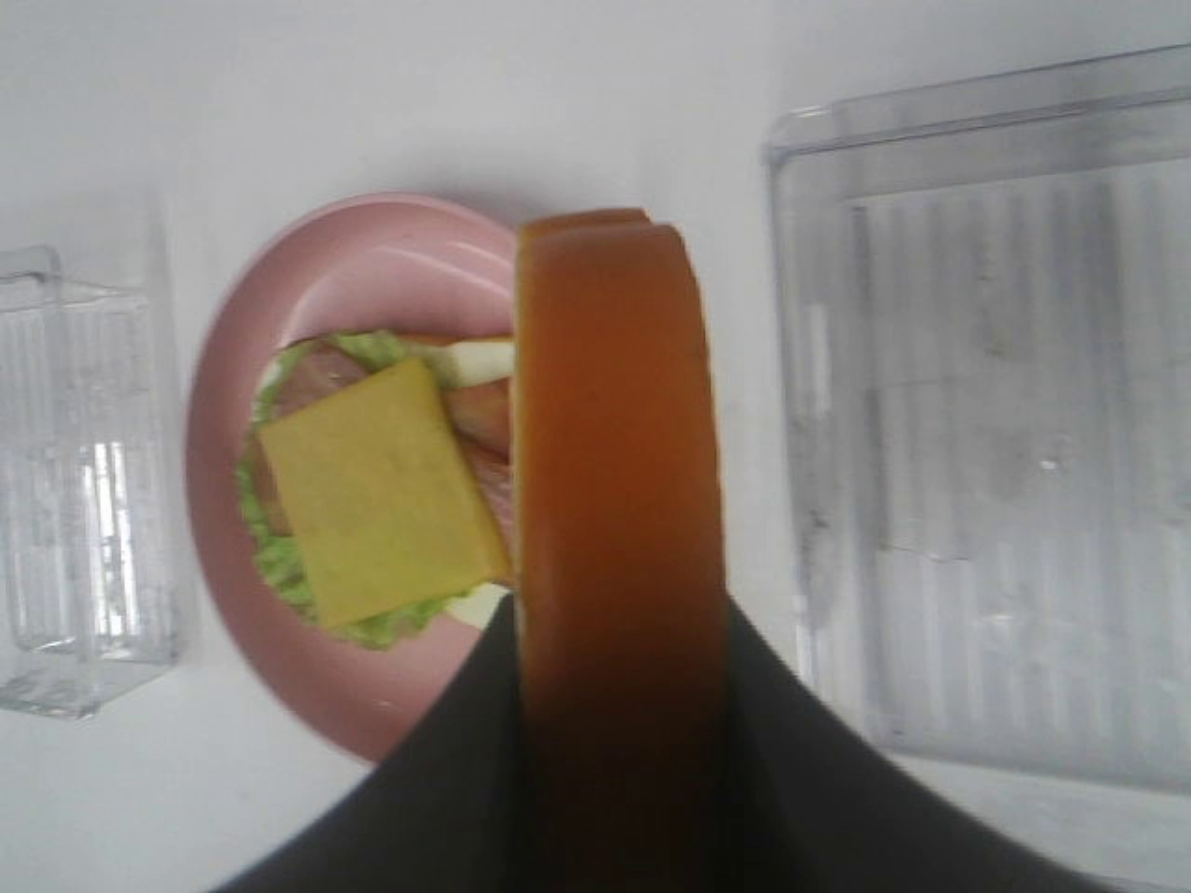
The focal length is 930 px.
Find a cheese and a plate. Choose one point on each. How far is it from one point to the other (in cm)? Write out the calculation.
Cheese: at (386, 510), depth ~ 33.0 cm
Plate: at (374, 261), depth ~ 35.4 cm
Gap in the image plane ~ 9.3 cm
Depth gap = 35.4 - 33.0 = 2.4 cm
Straight-line distance = sqrt(gap in the image plane**2 + depth gap**2) = sqrt(9.3**2 + 2.4**2) = 9.6 cm
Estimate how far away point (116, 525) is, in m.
0.44
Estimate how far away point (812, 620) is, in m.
0.30
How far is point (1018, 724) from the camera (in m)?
0.28
